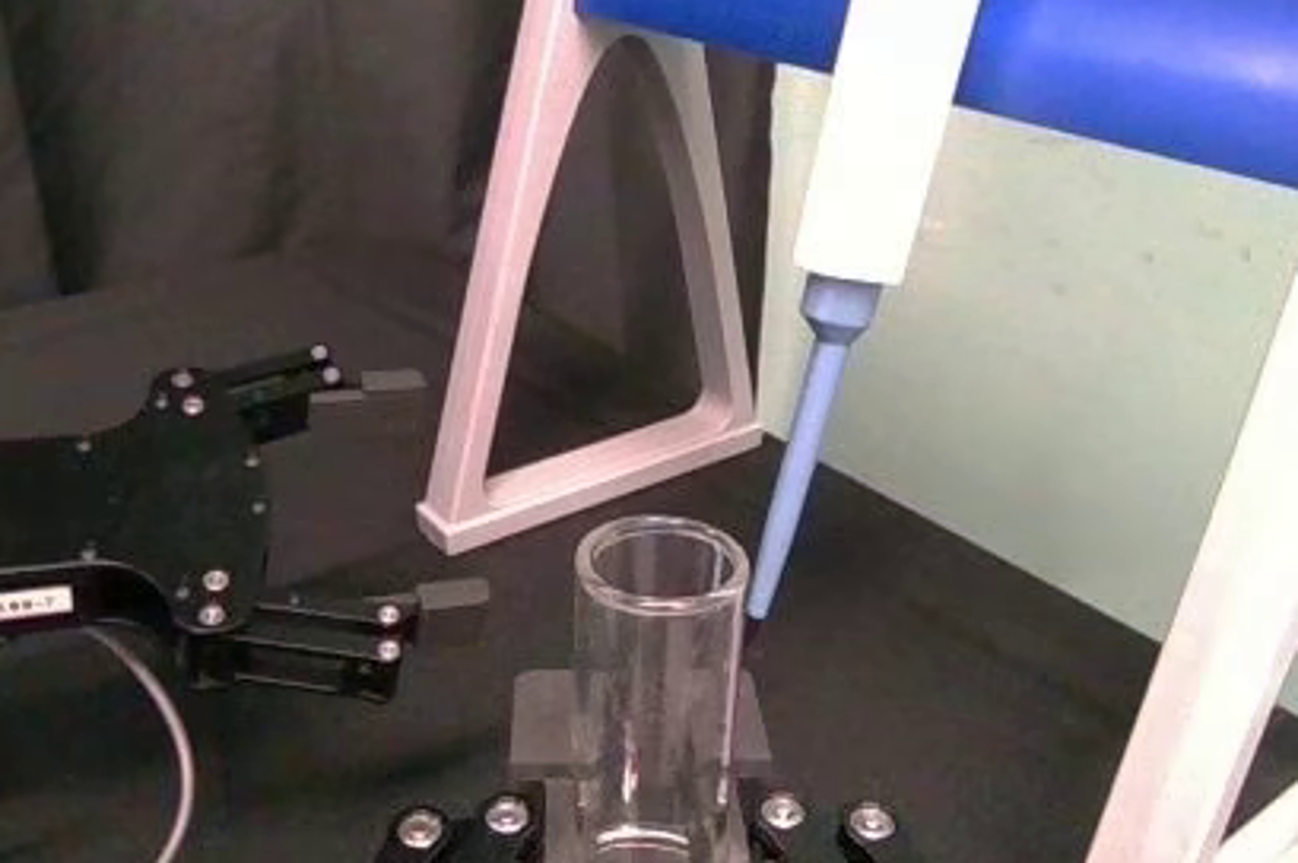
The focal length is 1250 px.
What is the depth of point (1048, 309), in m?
0.781
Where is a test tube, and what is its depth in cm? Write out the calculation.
Pixel: (655, 579)
Edges: (572, 738), (727, 741)
Size in pixels = √((727 - 572)² + (741 - 738)²) = 155 px
Real size ≈ 1.7 cm
Depth = focal length · real size / size in pixels = 1250 · 1.7 / 155 = 13.7 cm
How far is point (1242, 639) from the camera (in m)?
0.253
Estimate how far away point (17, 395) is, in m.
0.610
